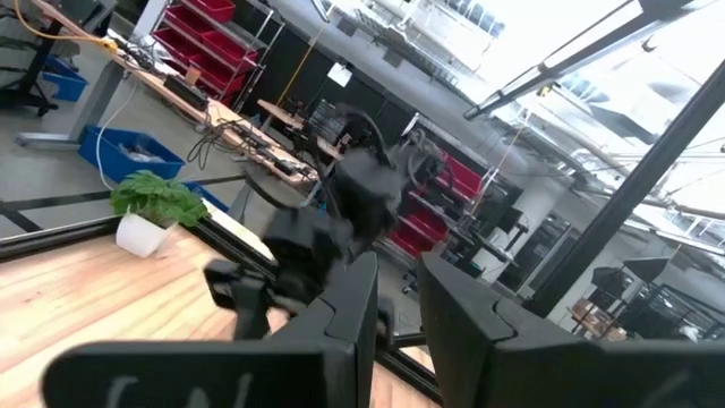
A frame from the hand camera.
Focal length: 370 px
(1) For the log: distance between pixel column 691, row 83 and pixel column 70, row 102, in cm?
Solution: ~515.2cm.
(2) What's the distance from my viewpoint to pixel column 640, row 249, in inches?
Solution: ~181.2in.
